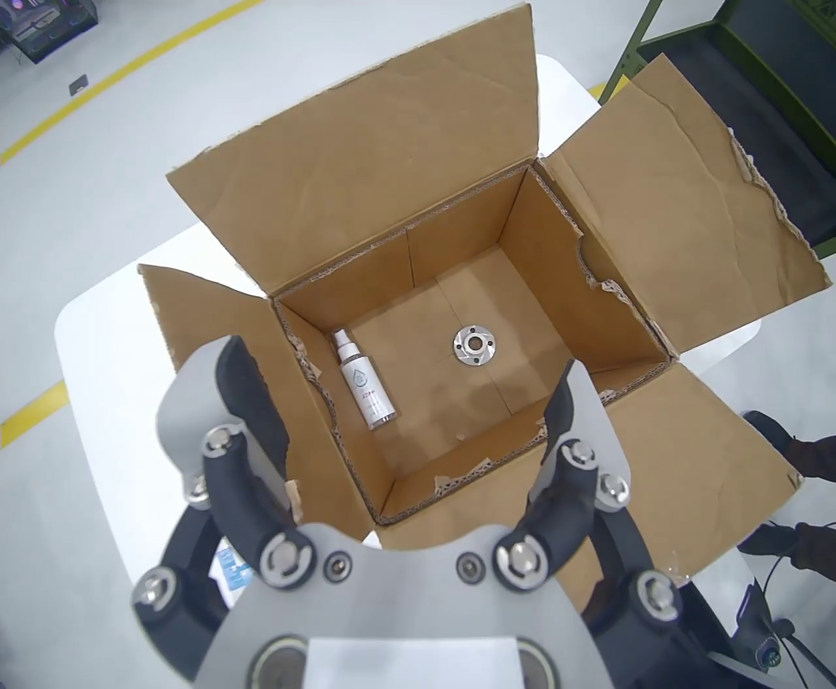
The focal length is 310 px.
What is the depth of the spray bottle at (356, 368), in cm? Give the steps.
Physical span ≈ 13.8 cm
Edge pixels: (337, 330), (384, 423)
Span in the image = sqrt((384 - 337)^2 + (423 - 330)^2) = 104 px
Distance from the camera = focal length * physical span / span in the image = 310 * 13.8 / 104 = 41.1 cm
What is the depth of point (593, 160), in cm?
28.1
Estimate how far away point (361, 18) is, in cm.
137.3
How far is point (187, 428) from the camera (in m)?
0.079
